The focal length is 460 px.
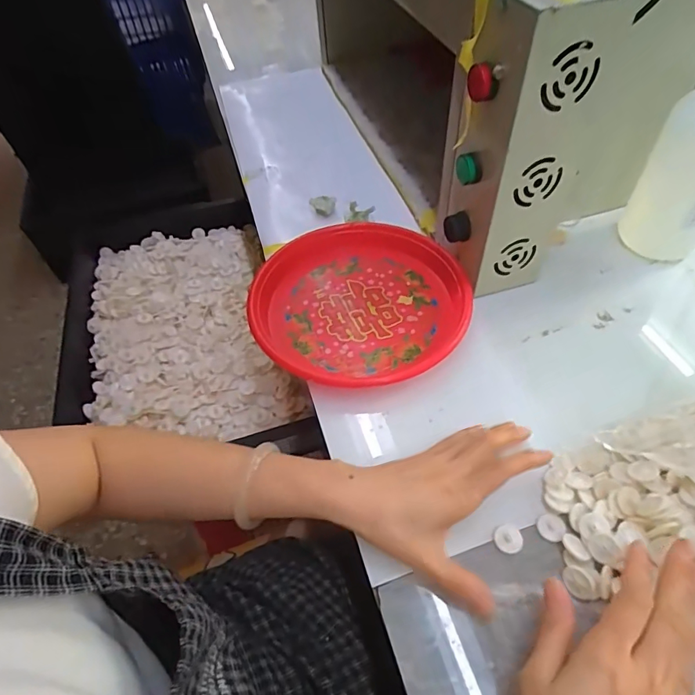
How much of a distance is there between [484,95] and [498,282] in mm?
199

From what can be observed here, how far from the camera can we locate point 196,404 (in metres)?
0.61

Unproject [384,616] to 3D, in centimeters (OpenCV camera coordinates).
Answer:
(2.7, 19.7, 33.1)

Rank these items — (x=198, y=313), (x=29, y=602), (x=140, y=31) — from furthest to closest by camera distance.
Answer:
(x=140, y=31) > (x=198, y=313) > (x=29, y=602)

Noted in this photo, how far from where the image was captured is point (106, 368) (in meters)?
0.66

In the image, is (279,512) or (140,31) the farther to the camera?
(140,31)

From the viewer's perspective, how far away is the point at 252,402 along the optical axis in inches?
23.91

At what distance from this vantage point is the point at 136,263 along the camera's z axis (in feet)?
2.64

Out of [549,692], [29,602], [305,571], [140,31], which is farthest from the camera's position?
[140,31]

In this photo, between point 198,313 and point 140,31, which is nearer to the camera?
point 198,313

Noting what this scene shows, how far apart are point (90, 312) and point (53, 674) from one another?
24.16 inches

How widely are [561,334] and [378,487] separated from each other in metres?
0.28

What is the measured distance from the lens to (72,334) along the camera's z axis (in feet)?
2.32

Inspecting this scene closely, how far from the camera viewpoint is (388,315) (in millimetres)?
508

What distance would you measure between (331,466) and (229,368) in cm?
33.1

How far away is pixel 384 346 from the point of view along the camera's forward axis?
1.578 feet

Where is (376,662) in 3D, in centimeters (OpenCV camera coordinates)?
(2.6, 27.5, 39.5)

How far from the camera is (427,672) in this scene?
305 mm

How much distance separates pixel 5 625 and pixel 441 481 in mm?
263

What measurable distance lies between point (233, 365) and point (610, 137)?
1.689ft

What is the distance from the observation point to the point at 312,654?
40.0 centimetres

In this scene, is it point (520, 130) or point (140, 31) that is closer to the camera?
point (520, 130)

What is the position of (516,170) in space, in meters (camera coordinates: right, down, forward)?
(0.149, -0.155, 0.393)
